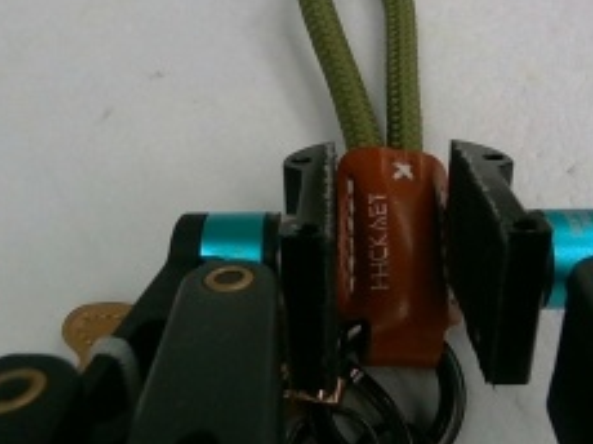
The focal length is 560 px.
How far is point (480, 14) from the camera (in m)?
0.135
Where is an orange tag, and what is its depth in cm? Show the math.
Location: (390, 179)
Edge pixels: (399, 151), (399, 365)
Size in the image = 365 − 151 = 214 px
True size ≈ 3.6 cm
Distance from the camera = focal length × true size / size in the image = 560 × 3.6 / 214 = 9.4 cm
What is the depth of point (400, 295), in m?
0.090
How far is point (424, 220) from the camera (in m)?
0.095
